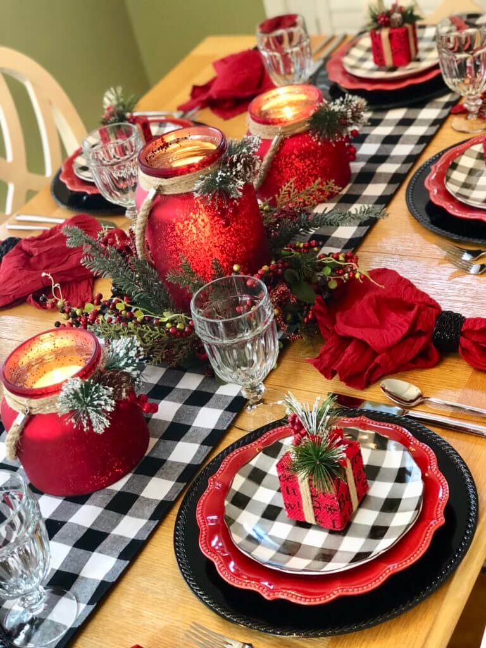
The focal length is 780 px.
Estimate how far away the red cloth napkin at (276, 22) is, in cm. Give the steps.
Opposite edges: (258, 29), (298, 18)
True span ≈ 8.1 cm
Span in pixels = sqrt((298 - 258)^2 + (29 - 18)^2) = 41 px
Depth = focal length * true span / span in pixels = 780 * 8.1 / 41 = 154.1 cm
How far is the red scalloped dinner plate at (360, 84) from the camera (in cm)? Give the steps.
Opposite edges: (335, 50), (432, 79)
True span ≈ 19.5 cm
Span in pixels = sqrt((432 - 335)^2 + (79 - 50)^2) = 101 px
Depth = focal length * true span / span in pixels = 780 * 19.5 / 101 = 150.6 cm
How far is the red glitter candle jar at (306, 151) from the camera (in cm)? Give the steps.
Opposite edges: (300, 84), (300, 190)
True span ≈ 16.3 cm
Span in pixels = 190 - 84 = 106 px
Depth = focal length * true span / span in pixels = 780 * 16.3 / 106 = 119.9 cm
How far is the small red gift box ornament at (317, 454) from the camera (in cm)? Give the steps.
Opposite edges: (329, 396), (330, 530)
True span ≈ 12.0 cm
Span in pixels = sqrt((330 - 329)^2 + (530 - 396)^2) = 134 px
Depth = focal length * true span / span in pixels = 780 * 12.0 / 134 = 69.9 cm
